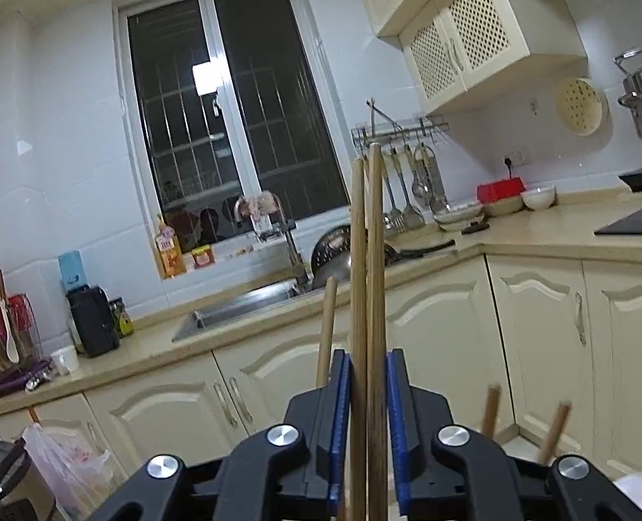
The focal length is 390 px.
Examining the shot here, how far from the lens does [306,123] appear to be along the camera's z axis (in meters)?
1.692

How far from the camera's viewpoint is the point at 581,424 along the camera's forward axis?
34.37 inches

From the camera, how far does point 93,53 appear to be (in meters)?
1.366

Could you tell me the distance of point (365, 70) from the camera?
1.640 metres

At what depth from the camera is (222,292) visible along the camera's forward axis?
61.23 inches

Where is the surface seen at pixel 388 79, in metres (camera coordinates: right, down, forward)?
(0.294, -0.841, 1.660)

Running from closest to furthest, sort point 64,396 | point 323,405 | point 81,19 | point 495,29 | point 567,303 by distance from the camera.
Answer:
point 323,405, point 567,303, point 64,396, point 495,29, point 81,19

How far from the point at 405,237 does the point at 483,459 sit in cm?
159.5

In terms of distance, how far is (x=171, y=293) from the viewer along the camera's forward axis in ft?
5.006

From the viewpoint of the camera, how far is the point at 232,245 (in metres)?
1.626

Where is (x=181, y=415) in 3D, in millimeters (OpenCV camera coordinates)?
(-401, 430, 987)

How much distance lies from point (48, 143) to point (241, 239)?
0.998 m

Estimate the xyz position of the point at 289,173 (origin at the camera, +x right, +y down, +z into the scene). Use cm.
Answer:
(-14.4, -38.2, 169.1)

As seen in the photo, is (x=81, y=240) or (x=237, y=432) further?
(x=81, y=240)

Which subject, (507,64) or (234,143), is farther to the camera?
(234,143)

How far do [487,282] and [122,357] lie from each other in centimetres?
115.1

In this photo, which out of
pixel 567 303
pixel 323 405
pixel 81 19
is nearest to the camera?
pixel 323 405

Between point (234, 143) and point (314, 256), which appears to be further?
point (234, 143)

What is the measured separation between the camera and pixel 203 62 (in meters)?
1.581

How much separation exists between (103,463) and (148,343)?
42.0cm

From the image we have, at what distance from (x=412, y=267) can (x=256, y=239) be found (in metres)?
0.751

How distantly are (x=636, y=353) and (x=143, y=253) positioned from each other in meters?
1.667

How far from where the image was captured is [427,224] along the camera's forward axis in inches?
66.98
